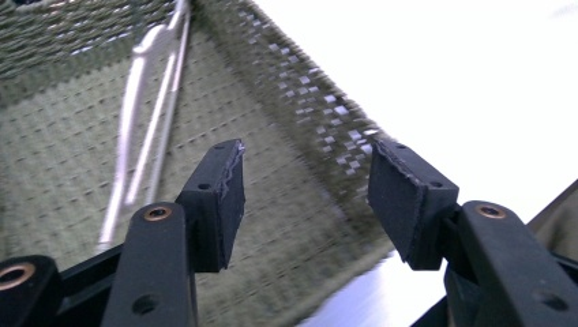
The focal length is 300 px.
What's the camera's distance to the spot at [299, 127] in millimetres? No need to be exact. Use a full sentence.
The spot at [299, 127] sits 255mm from the camera.
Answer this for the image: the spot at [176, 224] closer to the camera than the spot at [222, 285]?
Yes.
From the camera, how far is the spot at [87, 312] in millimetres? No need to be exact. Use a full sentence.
The depth of the spot at [87, 312] is 61mm.
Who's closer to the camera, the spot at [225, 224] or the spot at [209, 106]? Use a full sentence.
Out of the spot at [225, 224] and the spot at [209, 106], closest to the camera is the spot at [225, 224].
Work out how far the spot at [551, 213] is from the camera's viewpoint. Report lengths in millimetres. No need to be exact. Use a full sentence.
The spot at [551, 213] lies at roughly 272mm from the camera.
